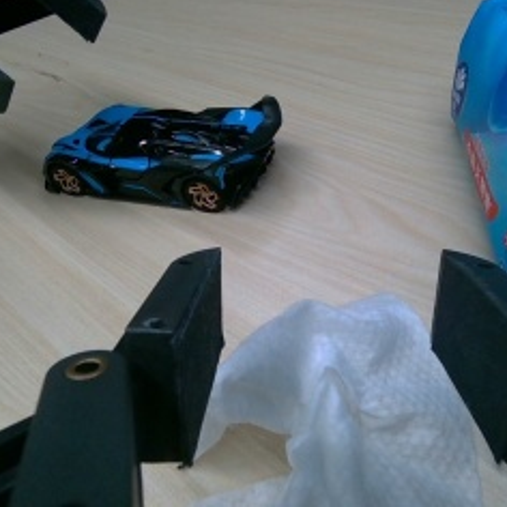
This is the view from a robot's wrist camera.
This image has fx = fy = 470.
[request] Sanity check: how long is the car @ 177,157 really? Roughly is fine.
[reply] 13 cm
